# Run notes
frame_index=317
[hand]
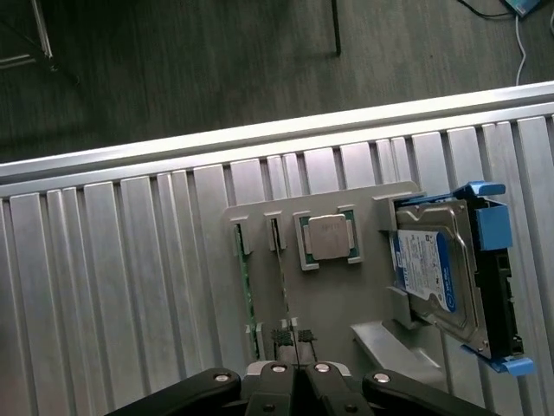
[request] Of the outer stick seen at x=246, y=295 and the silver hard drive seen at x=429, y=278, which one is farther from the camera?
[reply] outer stick
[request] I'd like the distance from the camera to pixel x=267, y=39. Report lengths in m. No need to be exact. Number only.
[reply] 1.24
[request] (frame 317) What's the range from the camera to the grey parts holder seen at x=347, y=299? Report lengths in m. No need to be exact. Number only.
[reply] 0.36
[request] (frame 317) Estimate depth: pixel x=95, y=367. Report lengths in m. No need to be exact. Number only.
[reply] 0.36
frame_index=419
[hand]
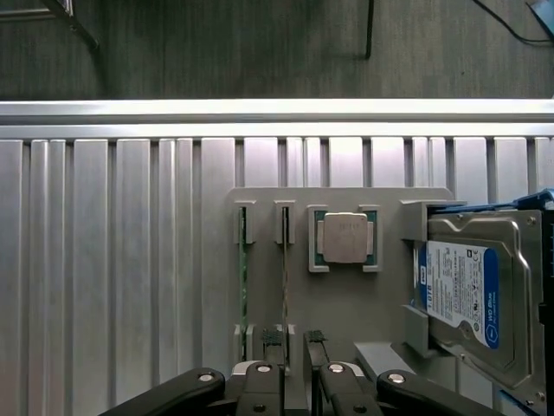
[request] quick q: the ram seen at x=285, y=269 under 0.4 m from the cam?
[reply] yes
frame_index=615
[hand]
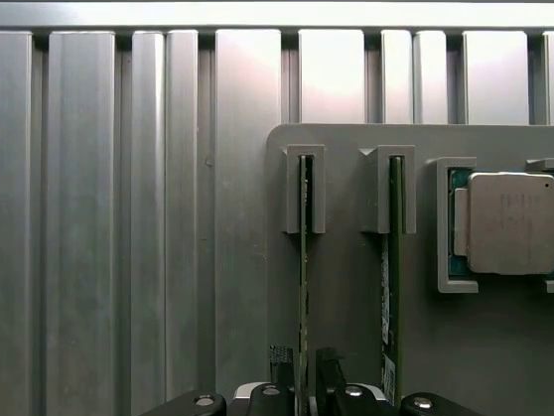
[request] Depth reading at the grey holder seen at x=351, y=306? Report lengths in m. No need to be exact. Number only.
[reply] 0.17
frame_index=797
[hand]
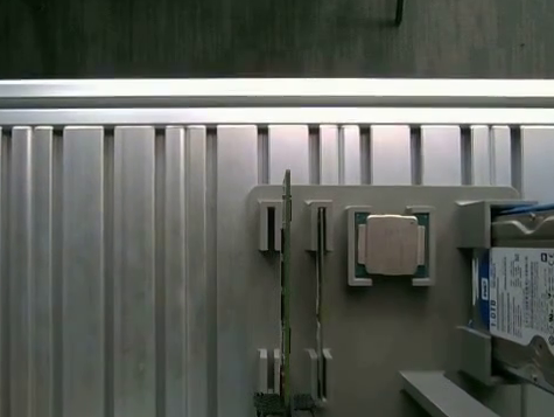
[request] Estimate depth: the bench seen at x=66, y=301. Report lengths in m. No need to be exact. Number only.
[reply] 0.34
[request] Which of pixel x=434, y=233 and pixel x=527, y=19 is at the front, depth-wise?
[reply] pixel x=434, y=233
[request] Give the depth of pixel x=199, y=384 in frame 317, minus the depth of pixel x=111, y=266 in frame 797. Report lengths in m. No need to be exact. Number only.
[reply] -0.25
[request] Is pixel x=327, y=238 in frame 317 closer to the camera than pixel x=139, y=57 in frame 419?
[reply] yes
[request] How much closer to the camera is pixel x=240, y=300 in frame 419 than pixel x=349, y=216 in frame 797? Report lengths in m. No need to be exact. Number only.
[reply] 0.05
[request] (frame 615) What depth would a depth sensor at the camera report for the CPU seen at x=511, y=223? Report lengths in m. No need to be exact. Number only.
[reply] 0.16
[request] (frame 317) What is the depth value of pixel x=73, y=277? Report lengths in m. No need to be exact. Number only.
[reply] 0.36
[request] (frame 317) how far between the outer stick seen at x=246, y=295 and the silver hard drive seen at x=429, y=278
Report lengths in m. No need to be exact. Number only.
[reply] 0.17
